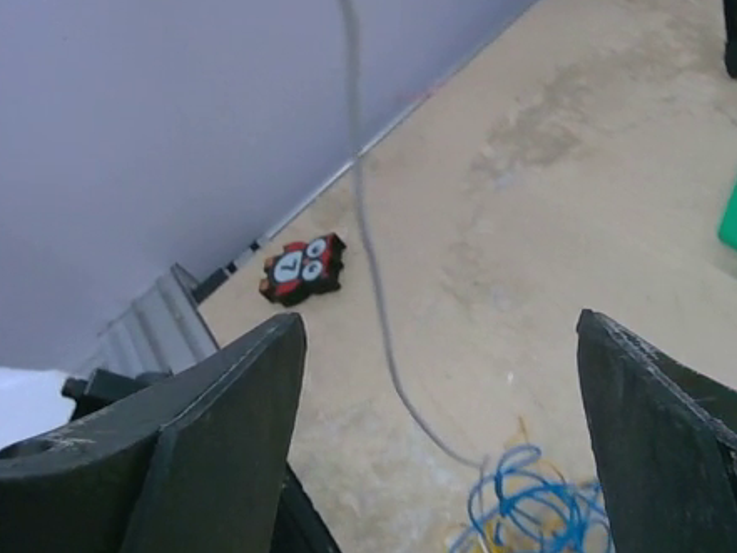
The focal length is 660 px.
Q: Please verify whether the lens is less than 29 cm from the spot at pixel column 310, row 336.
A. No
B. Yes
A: A
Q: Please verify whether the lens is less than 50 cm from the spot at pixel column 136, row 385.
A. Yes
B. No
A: A
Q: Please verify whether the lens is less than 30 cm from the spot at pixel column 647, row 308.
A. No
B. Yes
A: A
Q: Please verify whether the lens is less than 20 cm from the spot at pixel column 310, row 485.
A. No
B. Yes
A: A
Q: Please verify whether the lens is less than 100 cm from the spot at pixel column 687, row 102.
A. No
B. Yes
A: B
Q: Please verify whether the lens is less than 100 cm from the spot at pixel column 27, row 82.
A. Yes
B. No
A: A
